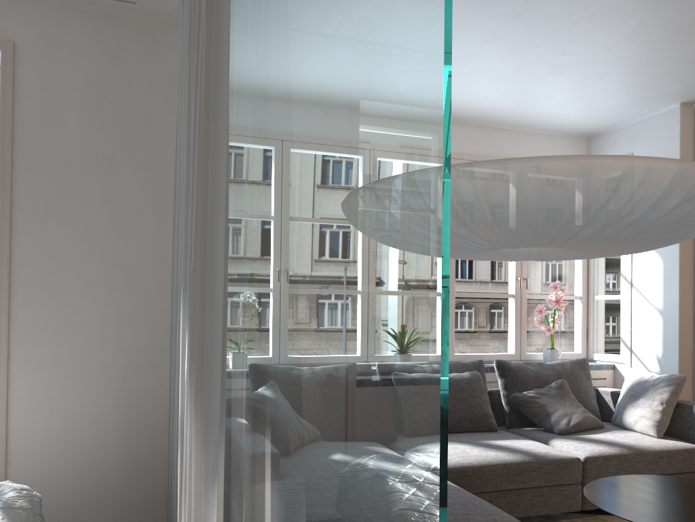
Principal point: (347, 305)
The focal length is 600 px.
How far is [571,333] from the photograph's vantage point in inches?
1998

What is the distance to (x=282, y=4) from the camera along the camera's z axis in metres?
1.26

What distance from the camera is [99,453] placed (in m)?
3.12

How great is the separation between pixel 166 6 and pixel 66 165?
98cm

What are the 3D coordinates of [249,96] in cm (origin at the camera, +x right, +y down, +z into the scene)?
(-27, -57, 164)

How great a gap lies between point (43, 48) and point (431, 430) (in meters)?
3.28

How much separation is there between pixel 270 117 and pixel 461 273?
5305 centimetres

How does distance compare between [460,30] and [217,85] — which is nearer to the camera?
[217,85]

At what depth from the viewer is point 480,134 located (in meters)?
4.97

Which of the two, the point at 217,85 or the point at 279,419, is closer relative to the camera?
the point at 279,419

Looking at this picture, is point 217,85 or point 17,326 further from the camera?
point 17,326

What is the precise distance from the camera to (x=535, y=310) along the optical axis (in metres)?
5.02

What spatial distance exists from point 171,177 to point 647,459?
3185 mm

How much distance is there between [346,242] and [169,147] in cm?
270

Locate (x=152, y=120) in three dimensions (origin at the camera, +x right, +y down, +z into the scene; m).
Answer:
(-1.05, -0.99, 3.22)

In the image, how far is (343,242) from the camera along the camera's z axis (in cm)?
86

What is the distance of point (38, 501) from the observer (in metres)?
2.36

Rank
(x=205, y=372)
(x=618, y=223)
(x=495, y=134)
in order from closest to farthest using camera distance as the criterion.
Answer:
(x=205, y=372)
(x=618, y=223)
(x=495, y=134)

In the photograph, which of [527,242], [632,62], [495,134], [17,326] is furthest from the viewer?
[495,134]

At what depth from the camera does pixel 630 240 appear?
2.01 metres

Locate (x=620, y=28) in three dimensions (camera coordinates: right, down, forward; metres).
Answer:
(1.50, -1.52, 3.30)

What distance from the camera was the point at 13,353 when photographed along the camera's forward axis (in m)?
3.00

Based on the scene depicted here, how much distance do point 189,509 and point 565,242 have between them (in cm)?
143
